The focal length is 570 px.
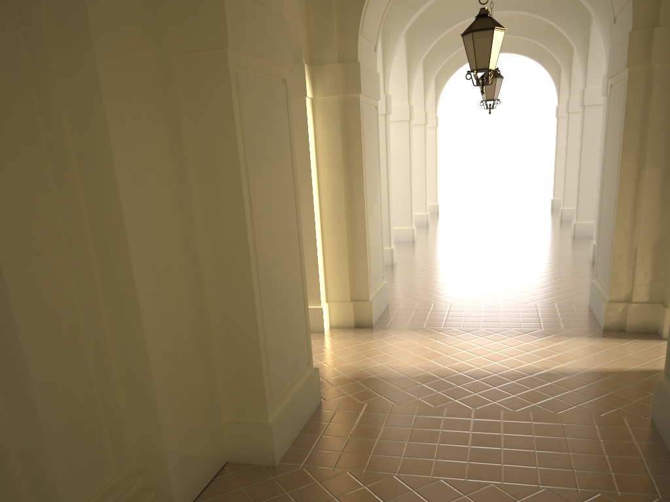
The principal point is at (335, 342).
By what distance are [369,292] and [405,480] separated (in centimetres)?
482

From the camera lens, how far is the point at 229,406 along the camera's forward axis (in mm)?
5384

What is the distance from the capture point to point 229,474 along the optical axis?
5312 mm

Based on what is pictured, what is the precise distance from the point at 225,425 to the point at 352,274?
458 centimetres

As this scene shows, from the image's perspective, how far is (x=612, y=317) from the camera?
8.46 meters

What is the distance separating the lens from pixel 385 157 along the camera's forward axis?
1365 centimetres

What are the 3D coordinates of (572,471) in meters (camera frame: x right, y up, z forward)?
(2.07, -1.12, 4.98)

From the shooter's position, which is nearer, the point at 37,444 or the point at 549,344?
the point at 37,444

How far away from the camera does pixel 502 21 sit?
1875cm

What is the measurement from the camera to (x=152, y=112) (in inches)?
166

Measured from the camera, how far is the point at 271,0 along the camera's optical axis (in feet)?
16.9

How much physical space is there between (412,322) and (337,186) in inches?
99.5

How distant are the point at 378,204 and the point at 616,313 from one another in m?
4.20

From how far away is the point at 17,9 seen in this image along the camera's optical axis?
11.2 ft

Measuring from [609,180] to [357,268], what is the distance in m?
4.01

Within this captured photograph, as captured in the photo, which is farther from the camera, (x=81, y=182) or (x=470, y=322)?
(x=470, y=322)

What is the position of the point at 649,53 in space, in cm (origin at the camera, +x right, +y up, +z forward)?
(403, 370, 734)

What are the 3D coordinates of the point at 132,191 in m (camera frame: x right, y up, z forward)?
(-1.41, 1.05, 4.00)

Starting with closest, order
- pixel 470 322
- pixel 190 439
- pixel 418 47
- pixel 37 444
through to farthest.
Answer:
pixel 37 444, pixel 190 439, pixel 470 322, pixel 418 47

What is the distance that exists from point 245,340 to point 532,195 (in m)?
28.6

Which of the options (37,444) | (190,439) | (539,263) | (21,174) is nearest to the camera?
(21,174)

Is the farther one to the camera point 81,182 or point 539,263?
point 539,263

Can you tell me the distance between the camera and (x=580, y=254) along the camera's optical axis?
14190 mm
